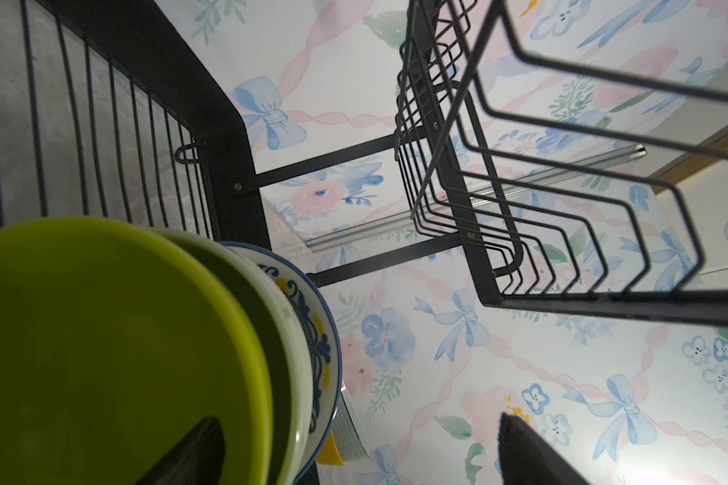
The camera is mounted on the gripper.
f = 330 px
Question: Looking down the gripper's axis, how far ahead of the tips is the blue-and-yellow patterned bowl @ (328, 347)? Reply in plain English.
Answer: Something like 63 millimeters.

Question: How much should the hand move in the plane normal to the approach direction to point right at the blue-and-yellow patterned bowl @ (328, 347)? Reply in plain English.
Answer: Shift 17 millimeters to the left and 31 millimeters down.

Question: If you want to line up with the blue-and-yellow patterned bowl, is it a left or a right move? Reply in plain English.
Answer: The answer is left.

